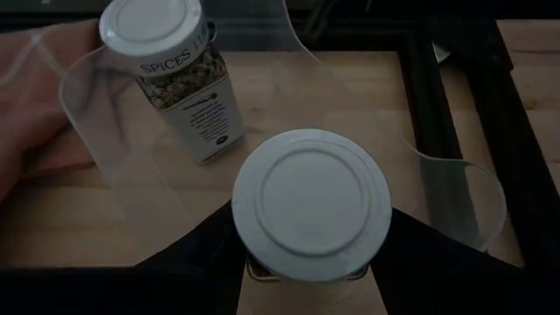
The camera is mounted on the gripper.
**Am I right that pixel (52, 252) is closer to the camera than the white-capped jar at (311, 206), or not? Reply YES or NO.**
NO

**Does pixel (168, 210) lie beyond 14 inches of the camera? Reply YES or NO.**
NO

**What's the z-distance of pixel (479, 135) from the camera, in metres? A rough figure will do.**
0.22 metres

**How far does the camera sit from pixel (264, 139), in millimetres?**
224 millimetres

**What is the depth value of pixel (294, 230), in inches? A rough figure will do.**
3 inches

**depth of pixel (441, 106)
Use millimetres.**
213 millimetres

